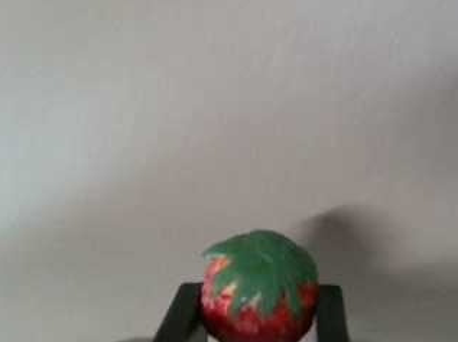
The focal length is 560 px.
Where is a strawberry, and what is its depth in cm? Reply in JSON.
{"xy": [259, 296], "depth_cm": 13.6}
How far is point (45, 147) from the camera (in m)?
0.23
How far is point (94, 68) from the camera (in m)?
0.21
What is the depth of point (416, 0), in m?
0.15
